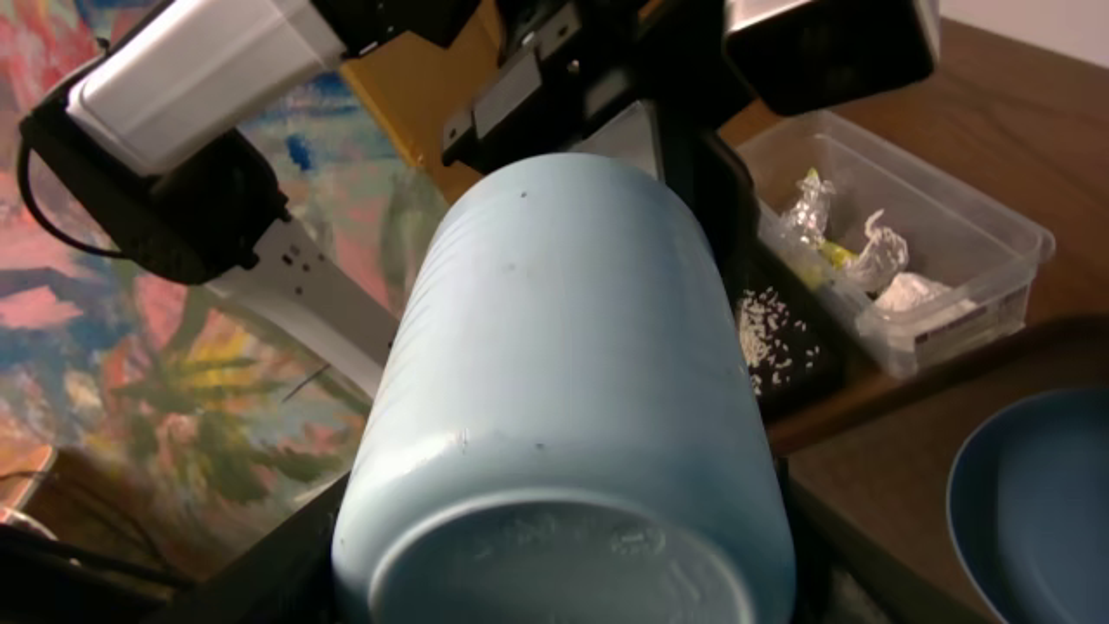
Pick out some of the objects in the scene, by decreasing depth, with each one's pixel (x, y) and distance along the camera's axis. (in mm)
colorful abstract painting: [179, 396], 1271 mm
crumpled foil wrapper: [808, 219], 615 mm
black tray: [808, 366], 529 mm
crumpled foil wrapper: [884, 257], 526 mm
crumpled foil wrapper: [907, 292], 492 mm
clear plastic container: [990, 255], 469 mm
blue plate: [1028, 491], 384 mm

